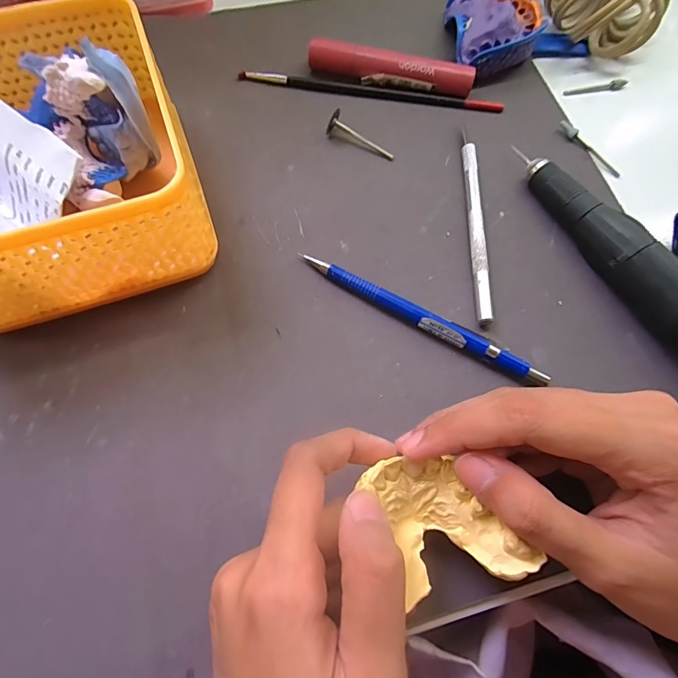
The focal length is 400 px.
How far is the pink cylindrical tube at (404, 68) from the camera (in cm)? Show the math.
Edge pixels: (307, 53), (473, 83)
Physical span across the line of sight ≈ 10.8 cm
Span in pixels = √((473 - 307)² + (83 - 53)²) = 169 px
Distance from the camera = focal length × physical span / span in pixels = 400 × 10.8 / 169 = 25.6 cm
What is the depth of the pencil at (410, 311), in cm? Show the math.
Edge pixels: (299, 256), (550, 383)
Physical span across the line of sight ≈ 14.4 cm
Span in pixels = √((550 - 299)² + (383 - 256)²) = 281 px
Distance from the camera = focal length × physical span / span in pixels = 400 × 14.4 / 281 = 20.5 cm
